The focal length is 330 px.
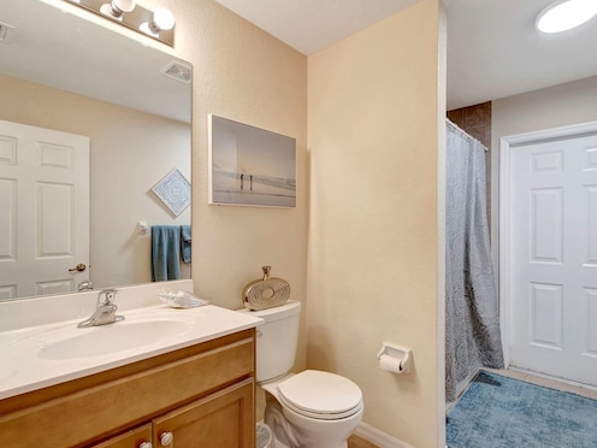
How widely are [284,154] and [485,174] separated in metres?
1.82

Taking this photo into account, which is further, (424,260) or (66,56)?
(424,260)

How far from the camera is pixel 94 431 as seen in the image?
897 millimetres

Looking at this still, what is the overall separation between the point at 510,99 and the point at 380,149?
1674 millimetres

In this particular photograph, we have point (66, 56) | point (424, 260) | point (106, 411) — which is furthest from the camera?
point (424, 260)

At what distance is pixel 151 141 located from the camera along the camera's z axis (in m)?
1.50

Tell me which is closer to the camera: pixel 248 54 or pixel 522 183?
pixel 248 54

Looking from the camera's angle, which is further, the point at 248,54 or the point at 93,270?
the point at 248,54

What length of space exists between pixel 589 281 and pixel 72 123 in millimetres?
3285

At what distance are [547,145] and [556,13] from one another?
1139mm

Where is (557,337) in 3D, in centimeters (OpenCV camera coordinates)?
(203, 89, 245)

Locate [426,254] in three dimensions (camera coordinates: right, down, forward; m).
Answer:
(0.65, 0.15, 1.61)

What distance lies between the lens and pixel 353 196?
193 cm

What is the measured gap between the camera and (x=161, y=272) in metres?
1.52

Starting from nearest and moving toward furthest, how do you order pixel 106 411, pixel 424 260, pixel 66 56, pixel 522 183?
1. pixel 106 411
2. pixel 66 56
3. pixel 424 260
4. pixel 522 183

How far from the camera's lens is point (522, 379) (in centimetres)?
244

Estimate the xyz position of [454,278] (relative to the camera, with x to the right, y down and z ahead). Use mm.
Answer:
(1011, 353, 2059)

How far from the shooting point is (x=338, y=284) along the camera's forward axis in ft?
6.60

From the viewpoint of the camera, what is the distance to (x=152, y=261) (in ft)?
4.90

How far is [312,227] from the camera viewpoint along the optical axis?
217cm

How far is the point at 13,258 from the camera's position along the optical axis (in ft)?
3.90

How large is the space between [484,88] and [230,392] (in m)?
2.73

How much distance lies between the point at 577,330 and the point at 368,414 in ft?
5.93
